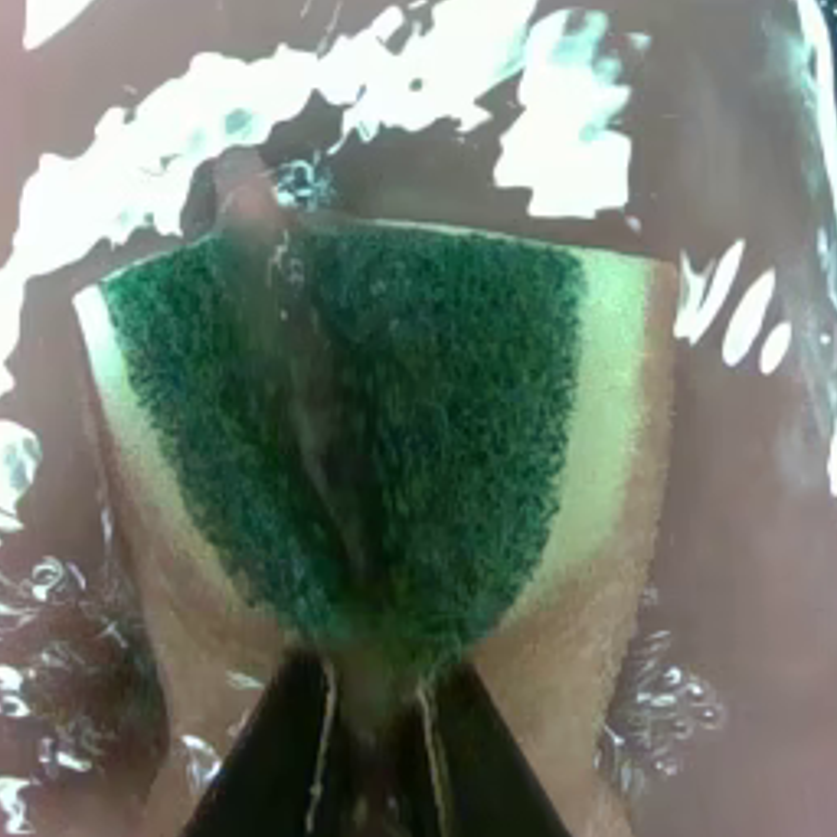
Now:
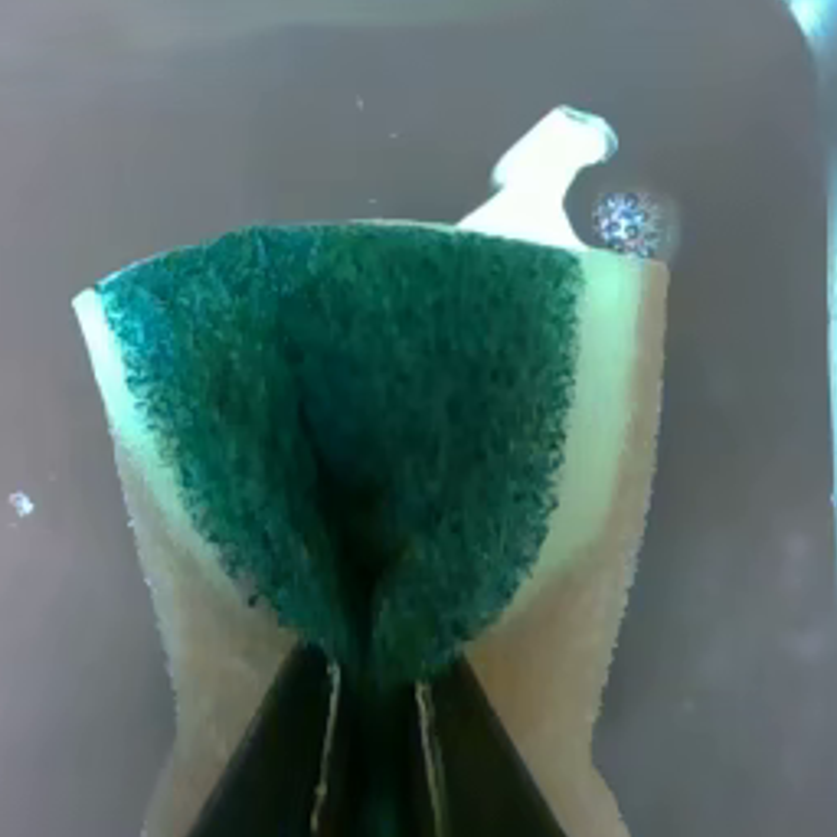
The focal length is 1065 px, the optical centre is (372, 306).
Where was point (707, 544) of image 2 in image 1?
[662, 554]
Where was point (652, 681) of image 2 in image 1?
[608, 739]
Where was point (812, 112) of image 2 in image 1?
out of view
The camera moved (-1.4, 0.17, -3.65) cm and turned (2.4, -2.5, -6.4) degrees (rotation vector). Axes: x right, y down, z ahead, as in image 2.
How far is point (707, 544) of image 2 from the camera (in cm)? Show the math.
Match in image 1: (662, 554)
Lens distortion: small
Corrected for the turn = (662, 554) rotated by (-2.4, 2.5, 6.4) degrees = (683, 639)
Parallax in y = 639 - 544 = 95 px
Pixels from centre = 639 - 306 = 333 px
Depth = (focal length * move down - pixels from centre * move ahead) / parallax = (1065 * 0.17 - 333 * (-3.65)) / 95 = (181.05 - (-1215.45)) / 95 = 1396.5 / 95 = 14.7 cm
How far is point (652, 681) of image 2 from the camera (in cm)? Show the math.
Match in image 1: (608, 739)
Lens distortion: small
Corrected for the turn = (608, 739) rotated by (-2.4, 2.5, 6.4) degrees = (608, 824)
Parallax in y = 824 - 681 = 143 px
Pixels from centre = 824 - 306 = 518 px
Depth = (focal length * move down - pixels from centre * move ahead) / parallax = (1065 * 0.17 - 518 * (-3.65)) / 143 = (181.05 - (-1890.7)) / 143 = 2071.75 / 143 = 14.5 cm
